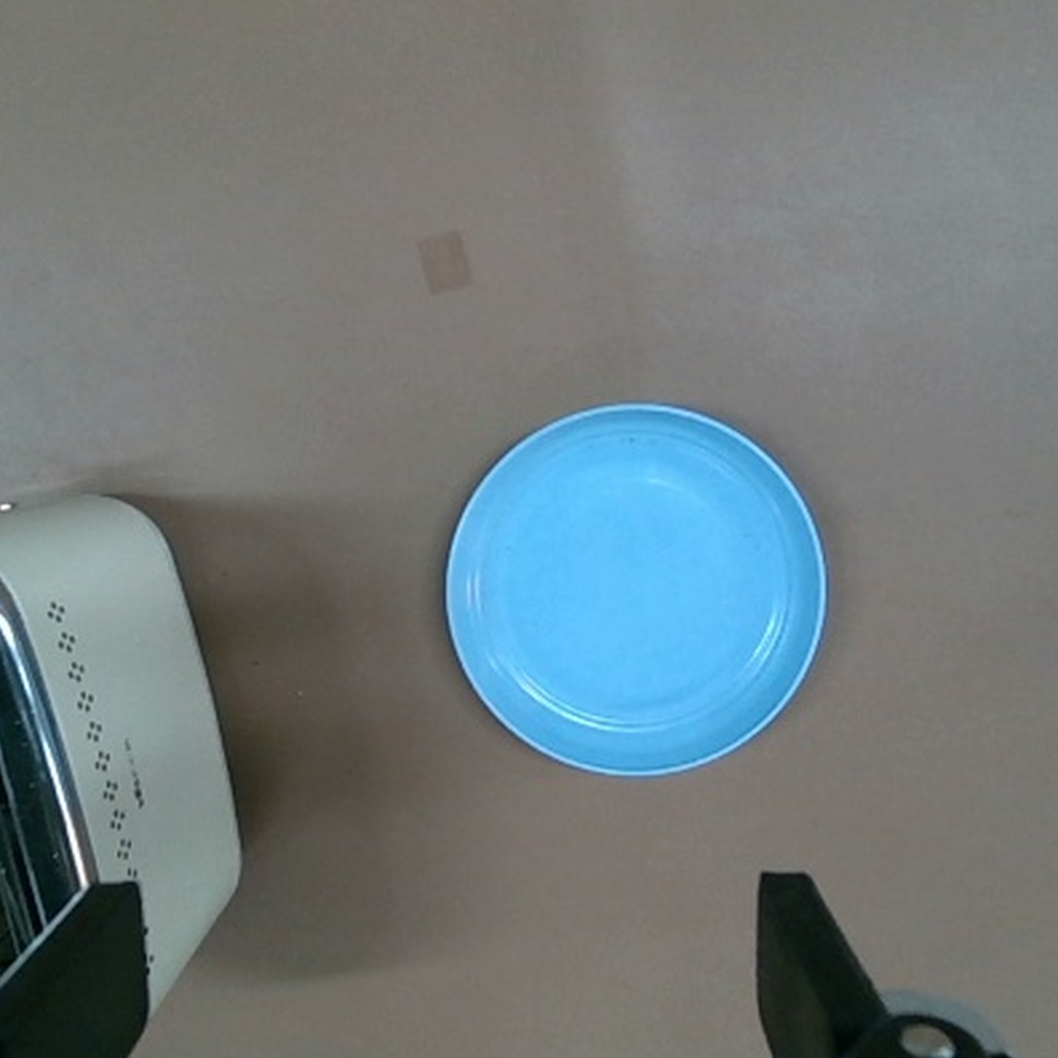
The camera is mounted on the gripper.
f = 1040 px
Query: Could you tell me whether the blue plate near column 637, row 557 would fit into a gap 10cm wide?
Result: Nope.
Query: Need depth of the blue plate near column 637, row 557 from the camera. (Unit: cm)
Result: 55.7cm.
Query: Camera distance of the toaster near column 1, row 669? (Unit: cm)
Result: 39.5cm.
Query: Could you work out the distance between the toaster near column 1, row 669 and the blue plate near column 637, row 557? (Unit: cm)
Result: 30.9cm.
